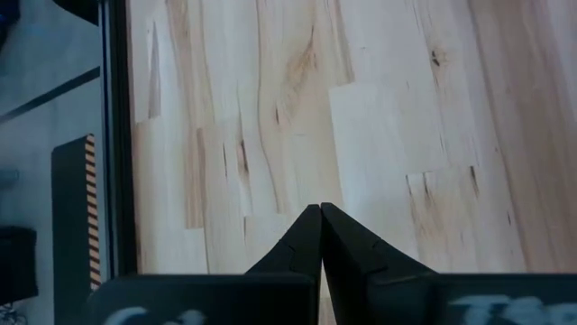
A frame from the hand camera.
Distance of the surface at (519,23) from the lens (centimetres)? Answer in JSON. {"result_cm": 16.5}
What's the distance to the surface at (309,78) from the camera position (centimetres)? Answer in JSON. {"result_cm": 22.2}
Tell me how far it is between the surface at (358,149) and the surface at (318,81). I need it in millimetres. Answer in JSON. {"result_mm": 60}
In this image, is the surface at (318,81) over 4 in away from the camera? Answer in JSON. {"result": true}
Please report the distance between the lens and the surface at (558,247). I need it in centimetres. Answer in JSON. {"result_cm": 15.1}
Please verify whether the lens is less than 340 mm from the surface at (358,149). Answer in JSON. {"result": true}
